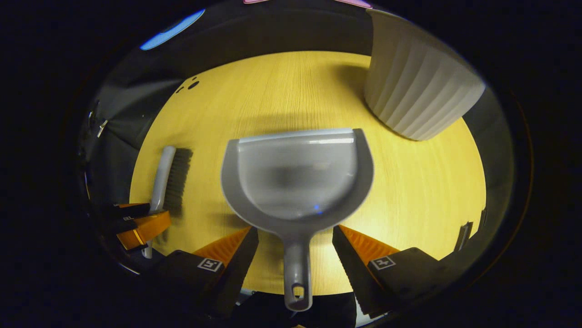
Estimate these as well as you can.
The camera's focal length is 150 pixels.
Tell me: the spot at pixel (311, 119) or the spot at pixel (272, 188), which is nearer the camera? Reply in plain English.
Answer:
Going with the spot at pixel (272, 188).
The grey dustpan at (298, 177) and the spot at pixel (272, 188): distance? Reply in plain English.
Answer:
Roughly 3.3 centimetres in a straight line.
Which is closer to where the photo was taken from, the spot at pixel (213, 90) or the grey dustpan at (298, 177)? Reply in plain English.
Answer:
The closer one is the grey dustpan at (298, 177).
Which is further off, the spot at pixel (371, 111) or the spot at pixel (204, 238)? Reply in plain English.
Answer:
That would be the spot at pixel (371, 111).
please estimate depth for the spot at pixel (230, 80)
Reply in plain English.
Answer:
Around 26.4 centimetres.
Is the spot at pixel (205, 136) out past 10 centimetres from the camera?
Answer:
Yep.
